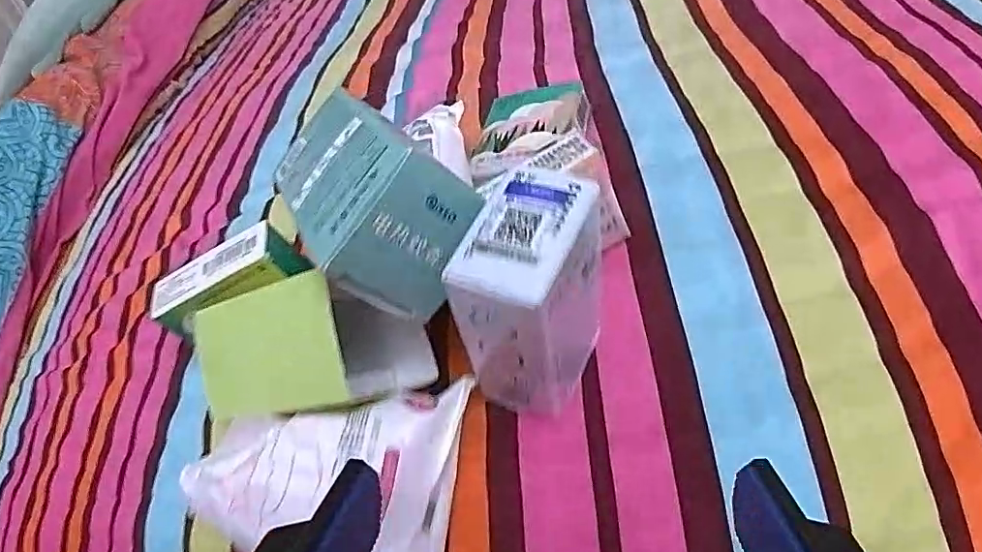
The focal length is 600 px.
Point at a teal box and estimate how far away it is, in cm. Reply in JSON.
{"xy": [383, 214], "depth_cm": 16.9}
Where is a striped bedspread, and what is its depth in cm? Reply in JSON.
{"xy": [910, 267], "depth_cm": 20.5}
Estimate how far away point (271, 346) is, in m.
0.200
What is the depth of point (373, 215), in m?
0.168
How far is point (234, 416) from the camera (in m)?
0.205
